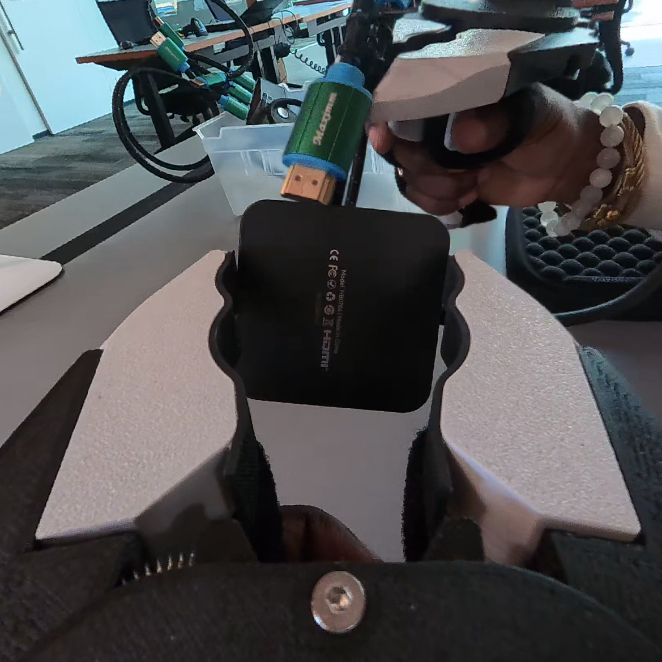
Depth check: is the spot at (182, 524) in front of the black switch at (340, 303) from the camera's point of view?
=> Yes.
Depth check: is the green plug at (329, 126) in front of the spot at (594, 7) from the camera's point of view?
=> Yes.
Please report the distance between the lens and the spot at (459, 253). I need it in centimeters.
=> Looks like 12.0 centimeters.
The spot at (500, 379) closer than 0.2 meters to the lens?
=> Yes.
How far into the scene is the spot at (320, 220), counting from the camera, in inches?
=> Close to 4.8 inches.
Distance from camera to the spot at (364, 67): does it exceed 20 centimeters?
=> No.
